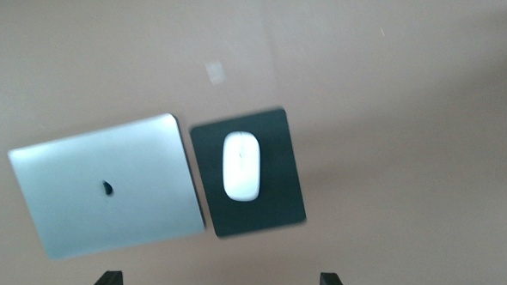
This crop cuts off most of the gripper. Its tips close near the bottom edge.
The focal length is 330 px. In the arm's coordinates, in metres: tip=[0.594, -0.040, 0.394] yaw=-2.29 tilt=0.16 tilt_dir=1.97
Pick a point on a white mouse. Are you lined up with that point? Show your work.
White mouse: pixel (241, 147)
Going straight down, the gripper lands at: (253, 137)
Offset right in the image ≈ -0.020 m
Offset up in the image ≈ -0.015 m
Image right, in the arm's axes = (cos(yaw), sin(yaw)) = (cos(-2.29), sin(-2.29)) = (-0.659, -0.752)
Image up, in the arm's axes = (-sin(yaw), cos(yaw)) = (0.752, -0.659)
Move = offset right × image right + offset up × image up = -0.020 × (-0.659, -0.752) + (-0.015) × (0.752, -0.659) = (0.002, 0.025) m
New position = tip + move = (0.594, -0.040) + (0.002, 0.025) = (0.596, -0.015) m
Distance to move = √(0.002² + 0.025²) = 0.025 m
Lined up (within 0.02 m)? 0.025 ≥ 0.02, so no
